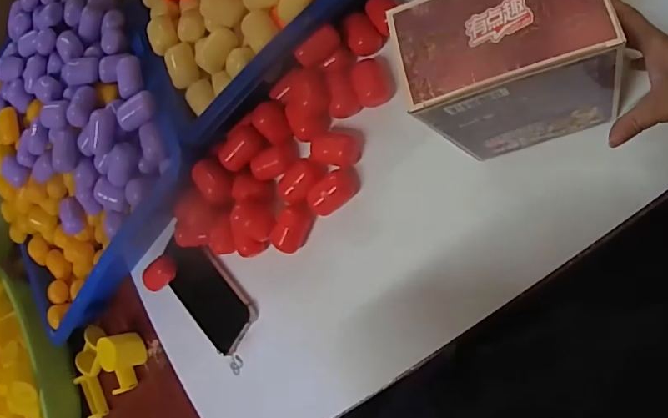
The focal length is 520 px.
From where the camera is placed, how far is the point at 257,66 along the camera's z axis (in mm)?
487

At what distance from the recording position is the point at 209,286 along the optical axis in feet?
1.862

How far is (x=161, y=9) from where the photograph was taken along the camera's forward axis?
55.2cm

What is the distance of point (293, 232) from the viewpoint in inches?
20.05

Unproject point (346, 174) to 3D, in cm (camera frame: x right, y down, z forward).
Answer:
(1.1, -3.2, 49.6)

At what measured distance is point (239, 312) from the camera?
548 mm

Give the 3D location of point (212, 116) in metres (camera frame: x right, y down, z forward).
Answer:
(-0.127, -0.089, 0.505)

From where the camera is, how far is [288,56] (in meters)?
0.493

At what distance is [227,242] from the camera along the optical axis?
542 mm

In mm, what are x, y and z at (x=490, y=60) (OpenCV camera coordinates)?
(81, -81, 261)

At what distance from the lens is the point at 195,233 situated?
54.7 centimetres

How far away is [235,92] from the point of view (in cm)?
49.8
